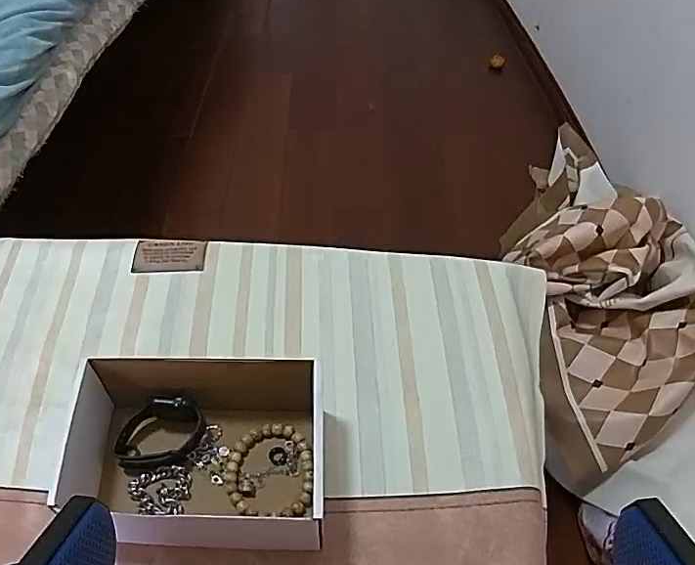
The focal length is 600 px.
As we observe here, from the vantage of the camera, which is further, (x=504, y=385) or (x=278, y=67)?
(x=278, y=67)

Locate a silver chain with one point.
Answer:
(160, 490)

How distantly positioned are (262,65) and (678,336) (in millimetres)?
1419

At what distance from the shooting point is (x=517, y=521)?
1.353 ft

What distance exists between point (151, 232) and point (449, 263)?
0.851 metres

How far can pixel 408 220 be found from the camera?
129.5 cm

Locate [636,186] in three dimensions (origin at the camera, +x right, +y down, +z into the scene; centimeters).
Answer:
(60.2, -21.1, 115.1)

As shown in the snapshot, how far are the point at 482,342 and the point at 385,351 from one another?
3.44 inches

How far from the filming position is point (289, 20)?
1.981m

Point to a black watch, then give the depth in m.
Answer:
(160, 421), 0.459 m

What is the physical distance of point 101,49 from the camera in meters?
1.019

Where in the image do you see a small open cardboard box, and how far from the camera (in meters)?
(211, 532), 0.362 meters

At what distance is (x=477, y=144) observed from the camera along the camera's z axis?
1.494 m

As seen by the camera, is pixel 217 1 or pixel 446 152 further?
pixel 217 1

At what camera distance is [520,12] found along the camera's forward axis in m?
1.875

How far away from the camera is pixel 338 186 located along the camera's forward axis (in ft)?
4.472

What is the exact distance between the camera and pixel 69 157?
4.685ft

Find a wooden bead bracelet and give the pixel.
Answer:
[275,468]

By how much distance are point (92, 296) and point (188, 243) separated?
110mm

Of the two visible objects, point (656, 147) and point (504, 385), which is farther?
point (656, 147)

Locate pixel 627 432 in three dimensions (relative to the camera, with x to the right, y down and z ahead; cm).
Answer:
(38.0, 19.9, 73.8)
